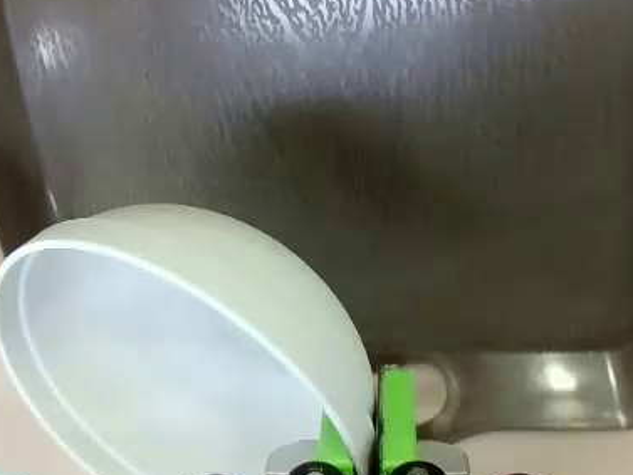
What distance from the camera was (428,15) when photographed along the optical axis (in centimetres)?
18.0

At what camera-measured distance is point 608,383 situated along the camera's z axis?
20.8 cm

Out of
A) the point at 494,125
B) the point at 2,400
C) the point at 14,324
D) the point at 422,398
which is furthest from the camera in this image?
the point at 2,400

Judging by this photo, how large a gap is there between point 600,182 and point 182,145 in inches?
5.94

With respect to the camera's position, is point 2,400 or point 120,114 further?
point 2,400

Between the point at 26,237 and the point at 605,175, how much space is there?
236 mm

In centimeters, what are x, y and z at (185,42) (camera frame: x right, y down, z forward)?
(-4.7, -6.9, 20.7)

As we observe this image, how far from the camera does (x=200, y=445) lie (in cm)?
18.1

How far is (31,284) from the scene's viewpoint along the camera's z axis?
0.151 metres

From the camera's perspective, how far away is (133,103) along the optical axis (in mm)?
224

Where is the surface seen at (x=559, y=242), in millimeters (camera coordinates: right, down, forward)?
(84, 2, 200)

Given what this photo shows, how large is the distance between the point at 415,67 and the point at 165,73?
0.091m

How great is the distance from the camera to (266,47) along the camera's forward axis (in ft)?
0.656

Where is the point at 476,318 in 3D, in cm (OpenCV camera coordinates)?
(6.0, 3.1, 22.4)

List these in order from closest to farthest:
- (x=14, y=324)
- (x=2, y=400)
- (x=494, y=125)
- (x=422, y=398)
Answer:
1. (x=14, y=324)
2. (x=494, y=125)
3. (x=422, y=398)
4. (x=2, y=400)

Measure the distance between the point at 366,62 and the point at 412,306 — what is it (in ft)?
0.306

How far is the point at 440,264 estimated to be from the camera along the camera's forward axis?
218 mm

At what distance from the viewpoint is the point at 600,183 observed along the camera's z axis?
187 millimetres

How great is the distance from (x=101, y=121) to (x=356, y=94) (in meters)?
0.105

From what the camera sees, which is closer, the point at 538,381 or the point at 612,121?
the point at 612,121

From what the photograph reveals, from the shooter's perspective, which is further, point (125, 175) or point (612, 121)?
point (125, 175)

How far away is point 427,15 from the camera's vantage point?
0.591 feet
